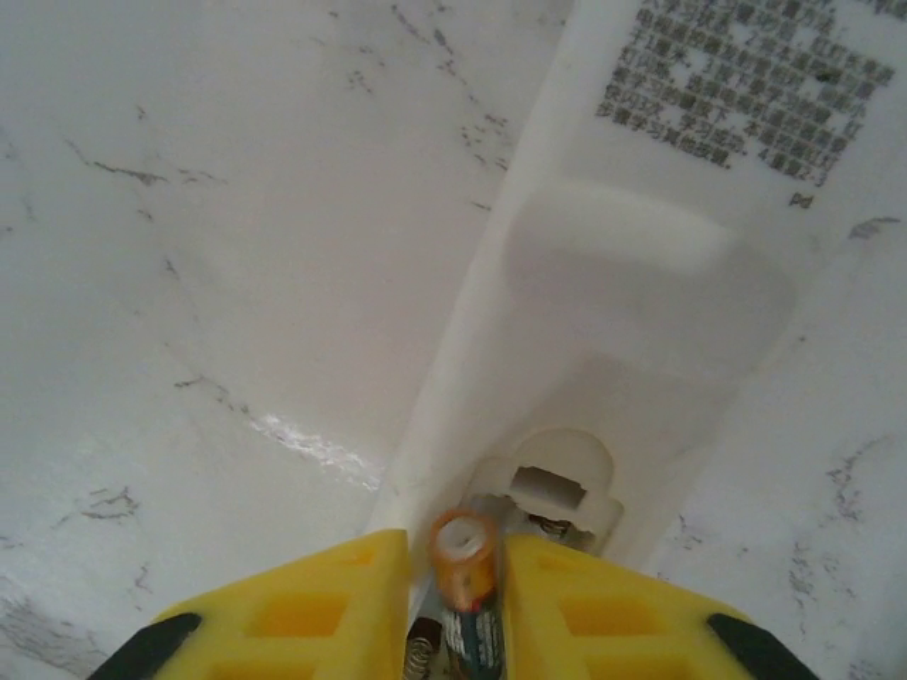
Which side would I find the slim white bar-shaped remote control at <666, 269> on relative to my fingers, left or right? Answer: Hmm, right.
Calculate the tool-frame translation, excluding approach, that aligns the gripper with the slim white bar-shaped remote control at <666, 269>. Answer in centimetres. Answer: It's 2.9 cm right and 4.9 cm up.
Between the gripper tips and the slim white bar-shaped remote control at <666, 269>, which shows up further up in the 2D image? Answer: In the 2D image, the slim white bar-shaped remote control at <666, 269> appears further up.
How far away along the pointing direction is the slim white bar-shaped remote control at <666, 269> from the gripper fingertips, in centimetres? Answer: Something like 0.6 cm.
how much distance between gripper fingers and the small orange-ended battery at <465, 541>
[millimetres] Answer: approx 10 mm
